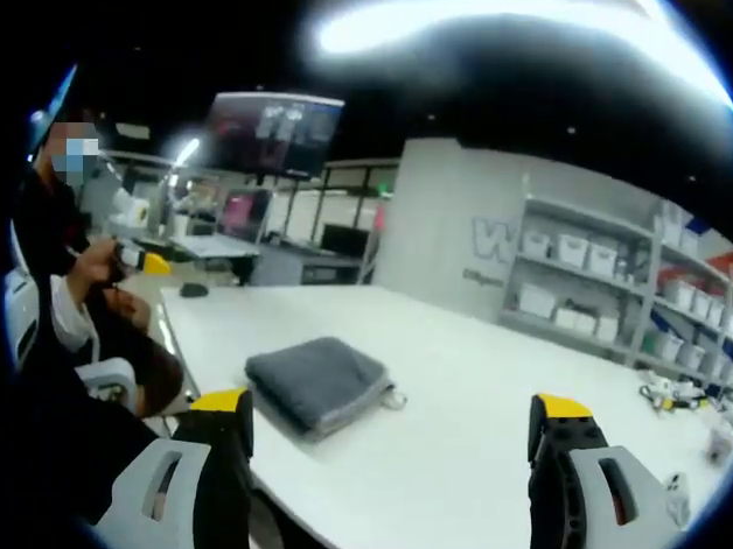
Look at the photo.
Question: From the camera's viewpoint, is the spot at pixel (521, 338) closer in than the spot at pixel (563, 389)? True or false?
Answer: false

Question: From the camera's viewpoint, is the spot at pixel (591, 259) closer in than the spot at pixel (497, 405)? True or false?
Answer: false

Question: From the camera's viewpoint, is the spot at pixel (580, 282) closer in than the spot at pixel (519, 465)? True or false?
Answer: false

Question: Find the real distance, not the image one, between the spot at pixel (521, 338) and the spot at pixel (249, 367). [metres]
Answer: around 1.090 m

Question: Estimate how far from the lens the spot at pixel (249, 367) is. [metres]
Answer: around 0.318 m

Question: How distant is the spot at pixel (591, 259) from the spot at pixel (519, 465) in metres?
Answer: around 2.220 m

